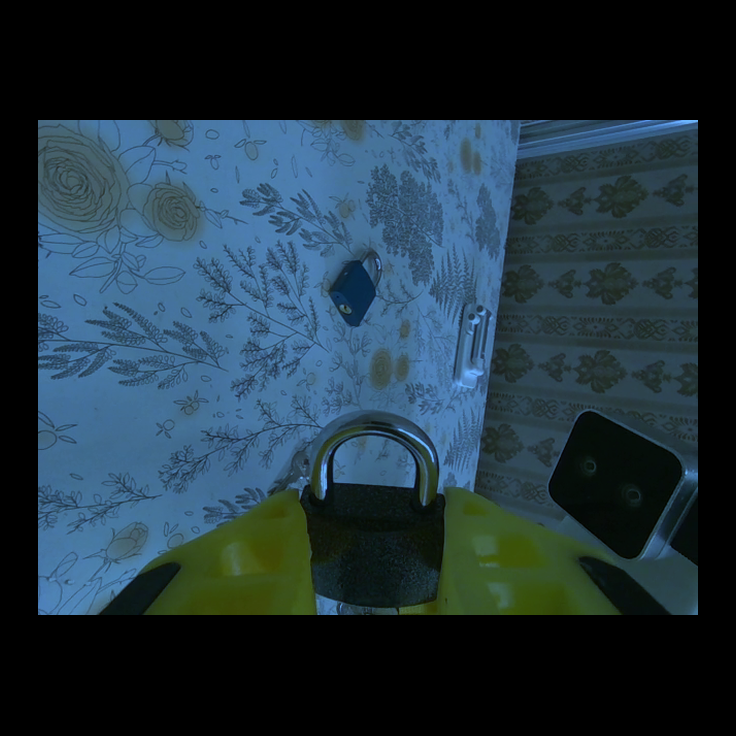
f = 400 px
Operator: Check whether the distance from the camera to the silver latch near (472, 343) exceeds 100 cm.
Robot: Nope.
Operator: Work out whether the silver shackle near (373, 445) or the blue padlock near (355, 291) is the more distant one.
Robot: The silver shackle.
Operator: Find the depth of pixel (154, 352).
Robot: ~19.3 cm.
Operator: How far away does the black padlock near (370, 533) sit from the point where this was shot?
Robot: ~7.7 cm.
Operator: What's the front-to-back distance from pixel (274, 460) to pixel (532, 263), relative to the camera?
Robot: ~43.4 cm.
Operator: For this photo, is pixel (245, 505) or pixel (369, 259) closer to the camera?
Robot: Pixel (245, 505).
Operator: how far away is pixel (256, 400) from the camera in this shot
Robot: ~25.1 cm.
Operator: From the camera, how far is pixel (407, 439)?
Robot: ~8.1 cm.
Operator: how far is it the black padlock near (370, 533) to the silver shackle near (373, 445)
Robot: ~30.2 cm.
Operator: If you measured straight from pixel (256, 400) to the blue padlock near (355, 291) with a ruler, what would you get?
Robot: ~11.2 cm.
